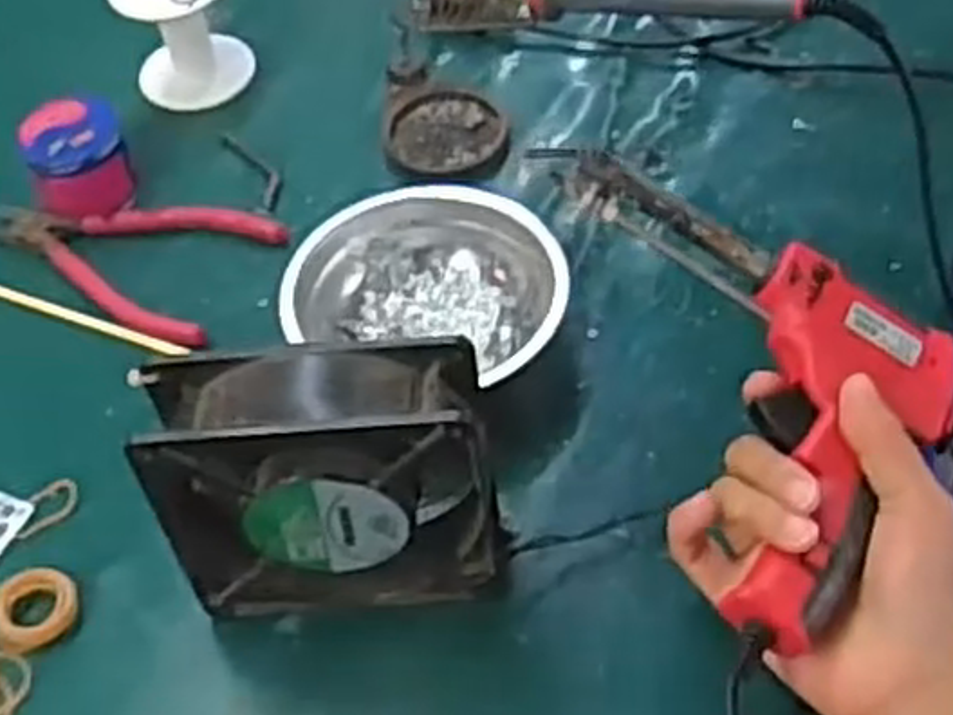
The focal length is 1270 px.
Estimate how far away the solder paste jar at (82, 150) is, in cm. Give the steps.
Endpoints: (56, 99), (94, 217)
Actual size ≈ 6.4 cm
Size in the image = sqrt((94 - 56)^2 + (217 - 99)^2) = 124 px
Depth = focal length * actual size / size in the image = 1270 * 6.4 / 124 = 65.5 cm
